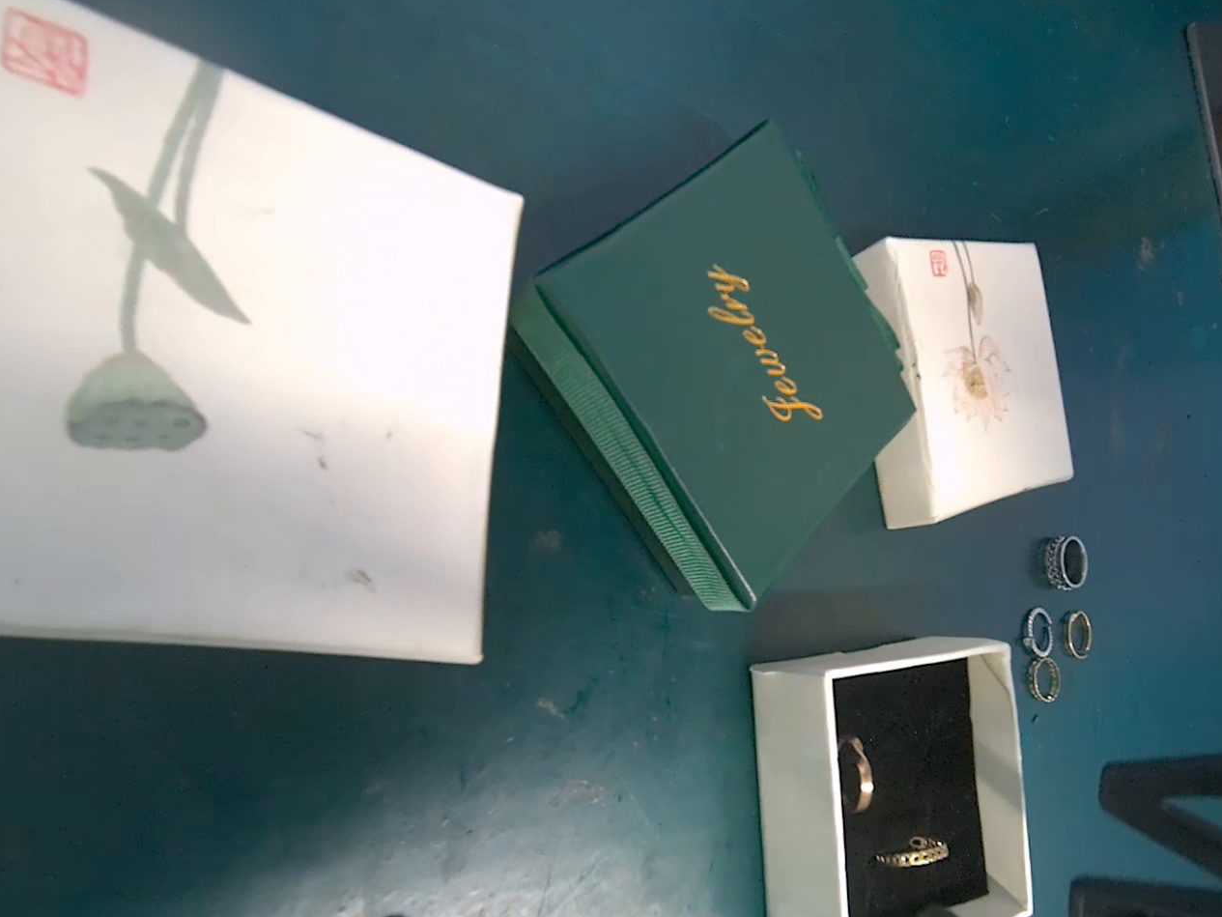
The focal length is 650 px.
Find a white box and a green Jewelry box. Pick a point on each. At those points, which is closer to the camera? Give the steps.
White box: at (982, 445), depth ≈ 22.2 cm
Green Jewelry box: at (706, 341), depth ≈ 15.1 cm
Compare the depths: 15.1 < 22.2
Closer: green Jewelry box
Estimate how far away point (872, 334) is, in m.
0.179
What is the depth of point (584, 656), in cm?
16.8
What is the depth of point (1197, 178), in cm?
37.2
